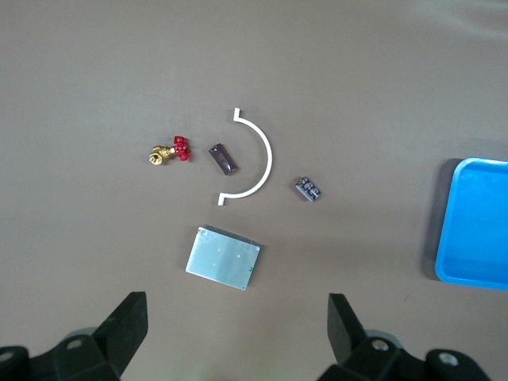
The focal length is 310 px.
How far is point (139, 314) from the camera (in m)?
0.143
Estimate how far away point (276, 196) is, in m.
0.647
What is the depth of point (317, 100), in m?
0.624
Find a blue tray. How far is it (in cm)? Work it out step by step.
Position in the image: (475, 221)
Opposite edges: (471, 158), (471, 285)
Size in the image = 285 - 158 = 127 px
Real size ≈ 26.2 cm
Distance = focal length · real size / size in the image = 310 · 26.2 / 127 = 64.0 cm
